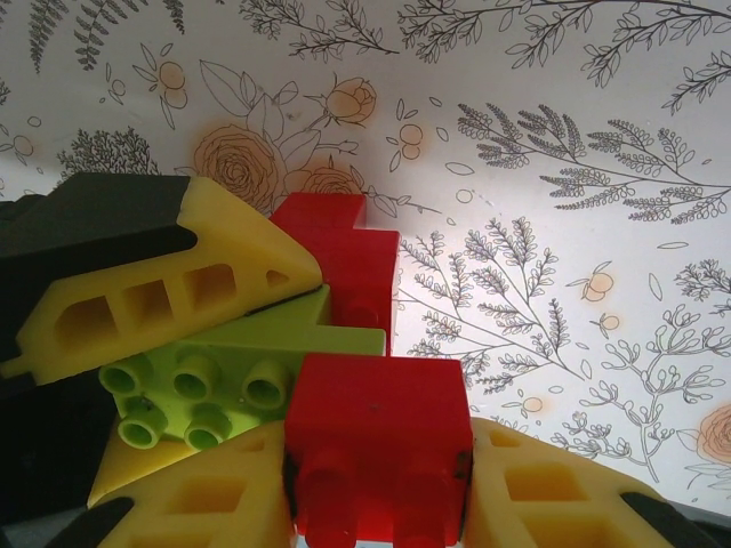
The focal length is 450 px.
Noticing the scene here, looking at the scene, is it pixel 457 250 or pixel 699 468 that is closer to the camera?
pixel 457 250

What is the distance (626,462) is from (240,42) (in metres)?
0.26

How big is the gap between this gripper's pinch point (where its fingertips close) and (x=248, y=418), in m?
0.03

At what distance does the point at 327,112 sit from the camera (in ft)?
0.57

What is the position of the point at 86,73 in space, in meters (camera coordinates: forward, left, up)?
(0.180, 0.115, 0.082)

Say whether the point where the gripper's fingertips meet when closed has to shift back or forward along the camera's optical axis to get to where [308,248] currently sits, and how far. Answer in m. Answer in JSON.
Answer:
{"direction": "forward", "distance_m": 0.040}

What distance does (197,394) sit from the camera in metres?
0.10

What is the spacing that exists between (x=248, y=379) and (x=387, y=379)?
29 mm

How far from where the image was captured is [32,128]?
0.19 metres

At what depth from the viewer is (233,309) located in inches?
3.91

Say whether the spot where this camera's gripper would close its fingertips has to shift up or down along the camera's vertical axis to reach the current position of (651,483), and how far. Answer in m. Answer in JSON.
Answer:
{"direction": "down", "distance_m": 0.073}

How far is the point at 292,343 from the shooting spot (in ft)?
0.31

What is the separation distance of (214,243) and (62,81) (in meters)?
0.15

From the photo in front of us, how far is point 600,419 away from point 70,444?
0.22m

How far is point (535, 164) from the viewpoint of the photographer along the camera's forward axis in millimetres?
171

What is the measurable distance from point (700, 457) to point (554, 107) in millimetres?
187

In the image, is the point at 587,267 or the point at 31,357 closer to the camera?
the point at 31,357

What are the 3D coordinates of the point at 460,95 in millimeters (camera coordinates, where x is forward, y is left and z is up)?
(164, -34, 66)

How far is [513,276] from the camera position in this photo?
19.1 centimetres

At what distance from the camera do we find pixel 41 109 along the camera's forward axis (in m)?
0.19

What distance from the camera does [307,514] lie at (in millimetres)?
77

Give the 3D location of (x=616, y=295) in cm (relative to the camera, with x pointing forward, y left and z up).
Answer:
(18.8, -10.5, -0.9)

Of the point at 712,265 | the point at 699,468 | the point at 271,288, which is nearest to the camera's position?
the point at 271,288

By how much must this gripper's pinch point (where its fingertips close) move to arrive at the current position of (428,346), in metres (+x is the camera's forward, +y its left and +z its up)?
(0.118, -0.027, 0.001)

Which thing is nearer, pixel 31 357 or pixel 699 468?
pixel 31 357

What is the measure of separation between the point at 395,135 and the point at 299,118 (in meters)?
0.04

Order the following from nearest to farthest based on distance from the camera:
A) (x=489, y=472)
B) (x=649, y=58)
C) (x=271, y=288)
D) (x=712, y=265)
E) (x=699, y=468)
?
1. (x=489, y=472)
2. (x=271, y=288)
3. (x=649, y=58)
4. (x=712, y=265)
5. (x=699, y=468)
